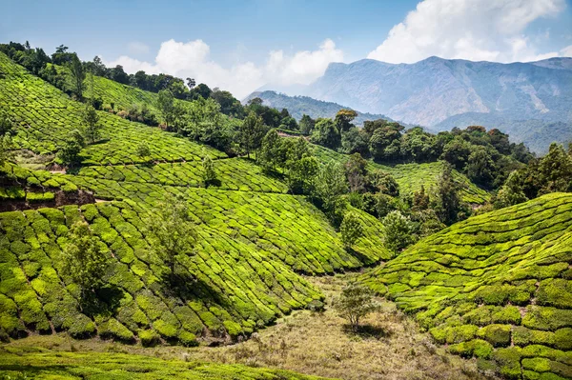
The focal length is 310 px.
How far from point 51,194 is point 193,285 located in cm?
2826

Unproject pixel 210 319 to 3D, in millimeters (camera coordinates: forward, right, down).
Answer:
(41562, -10067, 17221)

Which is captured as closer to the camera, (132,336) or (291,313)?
(132,336)

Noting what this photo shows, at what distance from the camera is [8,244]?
1553 inches

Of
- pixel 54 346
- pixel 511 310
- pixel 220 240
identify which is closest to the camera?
pixel 54 346

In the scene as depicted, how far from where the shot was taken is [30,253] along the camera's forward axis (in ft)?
130

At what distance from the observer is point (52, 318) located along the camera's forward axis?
112ft

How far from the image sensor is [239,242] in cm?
6800

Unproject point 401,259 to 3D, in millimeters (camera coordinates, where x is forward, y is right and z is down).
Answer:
(68000, 25171, 15124)

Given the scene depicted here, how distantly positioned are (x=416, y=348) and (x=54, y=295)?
43.5 m

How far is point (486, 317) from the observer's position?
126 ft

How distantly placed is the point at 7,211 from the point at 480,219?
82445 millimetres

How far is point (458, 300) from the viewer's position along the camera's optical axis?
44562 millimetres

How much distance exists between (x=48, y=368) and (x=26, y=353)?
28.0 ft

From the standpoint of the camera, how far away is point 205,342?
38750 millimetres

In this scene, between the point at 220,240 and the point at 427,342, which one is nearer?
the point at 427,342

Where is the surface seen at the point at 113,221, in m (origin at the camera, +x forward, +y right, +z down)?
(49.53, -27.24, 4.98)

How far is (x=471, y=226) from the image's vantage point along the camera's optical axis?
6400 cm

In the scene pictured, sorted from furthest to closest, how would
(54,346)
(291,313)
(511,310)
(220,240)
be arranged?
1. (220,240)
2. (291,313)
3. (511,310)
4. (54,346)

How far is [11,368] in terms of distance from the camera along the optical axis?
67.7ft

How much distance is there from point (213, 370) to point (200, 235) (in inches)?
1417

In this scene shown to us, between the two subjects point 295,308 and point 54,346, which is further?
point 295,308

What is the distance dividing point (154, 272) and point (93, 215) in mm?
14198
